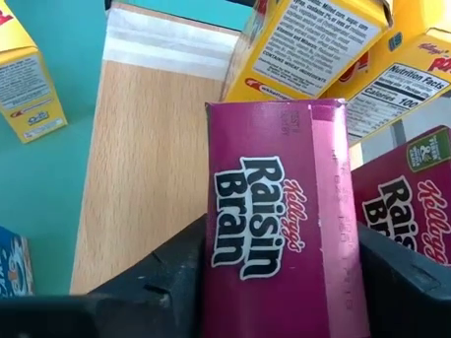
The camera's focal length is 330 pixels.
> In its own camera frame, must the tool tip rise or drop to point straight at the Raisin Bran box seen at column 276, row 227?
Up.
